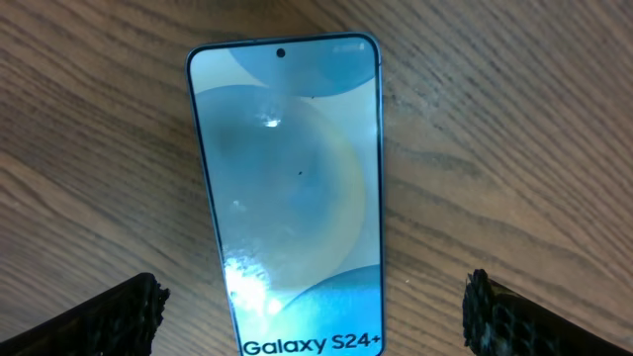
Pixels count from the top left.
(1) Camera-to-pixel (533, 67) range? (in centimetres) A rough figure will do. Answer in a sentence.
Solution: The image puts pixel (533, 67) at a depth of 14 cm.
(2) Find the distance between pixel (534, 299) and the camera. (in centimetres) A rough figure will do. Answer in a sentence.
Solution: The z-distance from the camera to pixel (534, 299) is 17 cm.
(3) distance from pixel (291, 334) to pixel (263, 184)? (in centimetres) A rough figure will do. Answer in a sentence.
Solution: A string stretched from pixel (291, 334) to pixel (263, 184) would measure 8 cm.
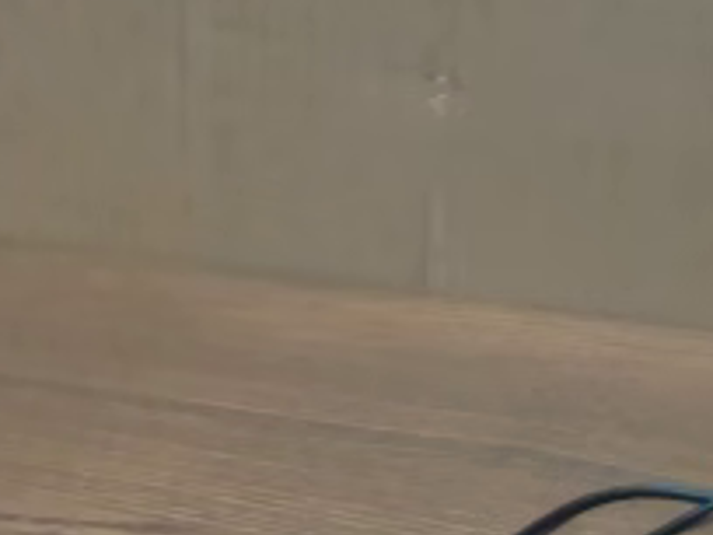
(4) Camera-to-pixel (658, 428) range? (in centimetres) A rough figure will do. Answer in a sentence.
Solution: The image puts pixel (658, 428) at a depth of 51 cm.
(5) Find the distance between pixel (340, 316) and the camera. (in centimetres) A rough figure will do. Answer in a sentence.
Solution: The z-distance from the camera to pixel (340, 316) is 63 cm.
(6) distance from pixel (403, 470) to pixel (239, 250)? (in centimetres) A rough figure will do. Answer in a sentence.
Solution: A string stretched from pixel (403, 470) to pixel (239, 250) would measure 25 cm.
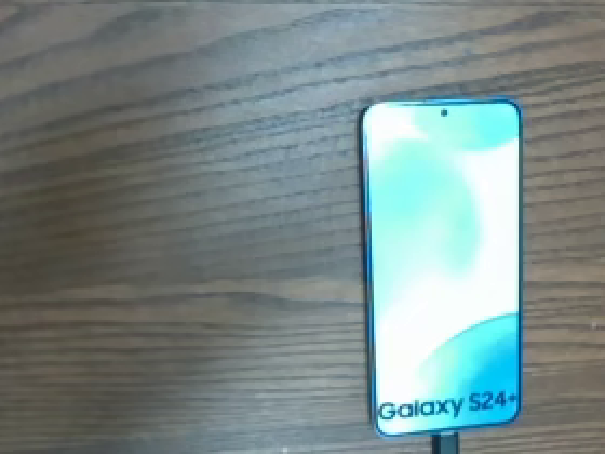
(7) Camera-to-pixel (428, 91) range? (in centimetres) A rough figure will do. Answer in a sentence.
Solution: The image puts pixel (428, 91) at a depth of 33 cm.
(8) Find the distance between pixel (431, 431) and the camera. (in centimetres) A rough figure will do. Answer in a sentence.
Solution: The z-distance from the camera to pixel (431, 431) is 33 cm.
(9) distance from pixel (448, 91) to pixel (431, 431)? (in centimetres) A rough figure will do. Answer in a sentence.
Solution: A string stretched from pixel (448, 91) to pixel (431, 431) would measure 16 cm.
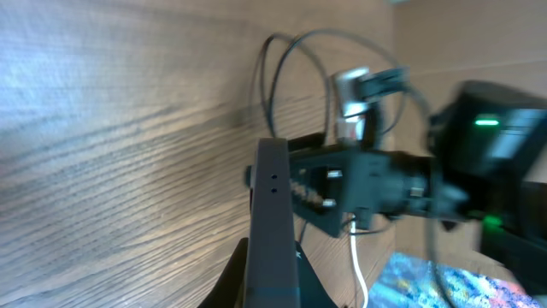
(10) Camera-to-pixel (108, 142) range? (in centimetres) A rough figure will do. Answer in a sentence.
Solution: The image puts pixel (108, 142) at a depth of 24 cm.
(11) Find the distance between pixel (449, 216) and the camera. (in centimetres) A rough figure will do. Answer in a sentence.
Solution: The z-distance from the camera to pixel (449, 216) is 24 cm.
(12) distance from pixel (274, 289) to pixel (393, 267)? (in centimetres) A rough figure will do. Answer in a sentence.
Solution: A string stretched from pixel (274, 289) to pixel (393, 267) would measure 110 cm.
